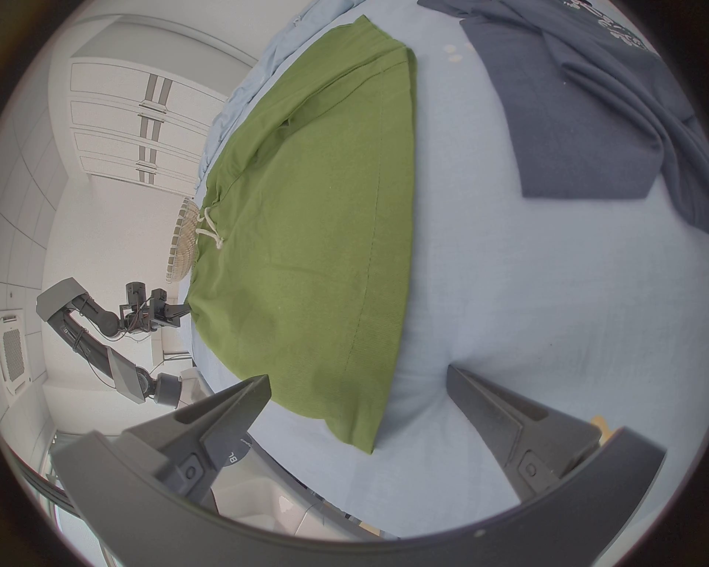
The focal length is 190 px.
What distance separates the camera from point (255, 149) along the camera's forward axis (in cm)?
17.9

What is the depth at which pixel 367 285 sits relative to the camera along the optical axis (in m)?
0.090

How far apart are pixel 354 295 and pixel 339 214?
0.050m

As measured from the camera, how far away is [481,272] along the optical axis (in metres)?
0.065

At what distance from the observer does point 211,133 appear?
25.87 inches

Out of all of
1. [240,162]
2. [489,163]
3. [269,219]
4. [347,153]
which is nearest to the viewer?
[489,163]

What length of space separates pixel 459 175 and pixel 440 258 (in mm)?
40

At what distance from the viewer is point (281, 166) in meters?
0.159

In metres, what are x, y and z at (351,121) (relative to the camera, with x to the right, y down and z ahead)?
(-0.002, -0.114, 0.109)

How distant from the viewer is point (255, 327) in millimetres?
141

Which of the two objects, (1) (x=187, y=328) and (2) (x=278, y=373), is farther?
(1) (x=187, y=328)

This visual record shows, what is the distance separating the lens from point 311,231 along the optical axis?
124mm

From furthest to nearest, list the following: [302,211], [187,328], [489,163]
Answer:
1. [187,328]
2. [302,211]
3. [489,163]

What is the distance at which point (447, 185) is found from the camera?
0.246ft

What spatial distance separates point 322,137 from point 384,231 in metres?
0.105

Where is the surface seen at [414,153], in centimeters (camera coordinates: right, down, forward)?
(3.1, -6.7, 8.4)

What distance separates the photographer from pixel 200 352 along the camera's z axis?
1.133 ft

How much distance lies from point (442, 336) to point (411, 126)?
10.5 centimetres

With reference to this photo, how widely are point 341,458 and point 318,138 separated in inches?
9.11

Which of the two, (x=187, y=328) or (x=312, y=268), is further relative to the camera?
(x=187, y=328)

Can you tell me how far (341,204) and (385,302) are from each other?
6.4 centimetres

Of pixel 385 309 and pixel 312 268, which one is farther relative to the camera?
pixel 312 268

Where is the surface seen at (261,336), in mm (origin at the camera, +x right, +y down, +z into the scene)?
(-70, 40, 134)
